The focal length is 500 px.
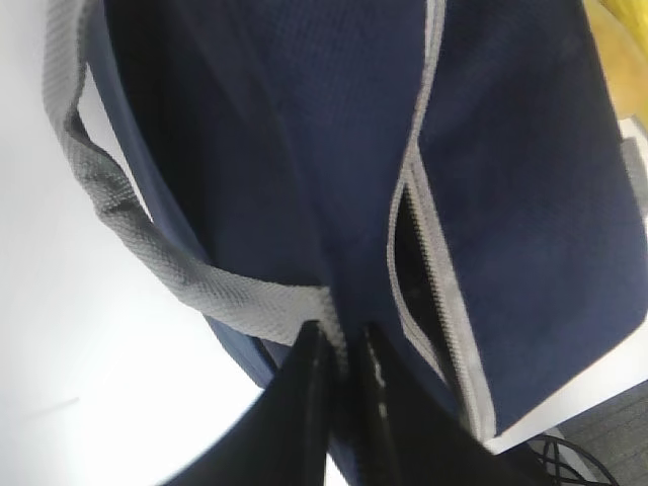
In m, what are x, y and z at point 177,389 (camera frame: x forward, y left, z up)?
(0.303, 0.088, -0.099)

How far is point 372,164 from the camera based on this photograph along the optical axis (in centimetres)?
9.6

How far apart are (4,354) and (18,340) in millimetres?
11

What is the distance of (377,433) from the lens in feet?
0.246

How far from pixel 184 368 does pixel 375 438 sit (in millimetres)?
251

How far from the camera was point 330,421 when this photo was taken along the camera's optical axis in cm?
10.1

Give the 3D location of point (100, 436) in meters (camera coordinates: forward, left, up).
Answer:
(0.297, 0.132, -0.124)

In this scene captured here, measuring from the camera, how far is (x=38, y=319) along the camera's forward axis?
28.5 centimetres

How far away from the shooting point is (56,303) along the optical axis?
11.25 inches

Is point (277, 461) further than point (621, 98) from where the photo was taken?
No

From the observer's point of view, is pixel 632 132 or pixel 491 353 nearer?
pixel 491 353

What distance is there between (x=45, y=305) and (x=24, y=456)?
89mm

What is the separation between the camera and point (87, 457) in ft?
0.972

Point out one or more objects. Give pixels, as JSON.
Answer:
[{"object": "grey strap handle", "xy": [133, 224]}]

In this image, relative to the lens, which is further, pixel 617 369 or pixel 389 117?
pixel 617 369

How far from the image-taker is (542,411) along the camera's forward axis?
1.165ft

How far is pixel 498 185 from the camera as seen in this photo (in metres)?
0.122

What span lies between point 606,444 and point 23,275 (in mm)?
1432
